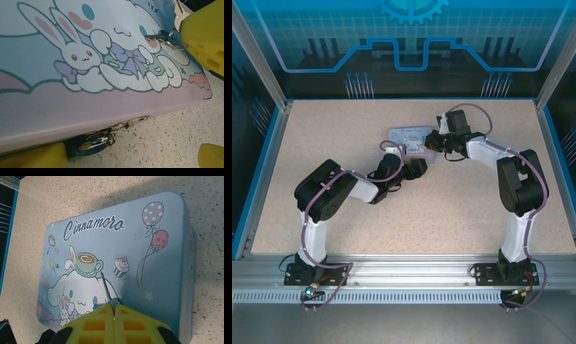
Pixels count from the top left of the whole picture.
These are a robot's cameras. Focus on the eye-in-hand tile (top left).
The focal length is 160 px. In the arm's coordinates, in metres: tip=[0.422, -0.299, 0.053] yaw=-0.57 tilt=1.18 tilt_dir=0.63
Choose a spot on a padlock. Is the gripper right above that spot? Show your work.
Padlock: pixel (94, 142)
Going straight down, the gripper lands at: (97, 160)
Offset right in the picture ≈ -0.021 m
Offset up in the picture ≈ 0.003 m
Picture right, in the arm's axes = (cos(yaw), sin(yaw)) = (cos(-0.57), sin(-0.57)) = (0.842, -0.540)
Picture up, in the arm's axes = (-sin(yaw), cos(yaw)) = (0.540, 0.842)
Move = offset right · picture right + offset up · picture up = -0.021 · (0.842, -0.540) + 0.003 · (0.540, 0.842) = (-0.016, 0.014) m
New position = tip + move = (0.422, -0.299) + (-0.016, 0.014) = (0.406, -0.285) m
Distance to move = √((-0.016)² + 0.014²) = 0.021 m
Lined up (within 0.02 m)? 0.021 ≥ 0.02, so no
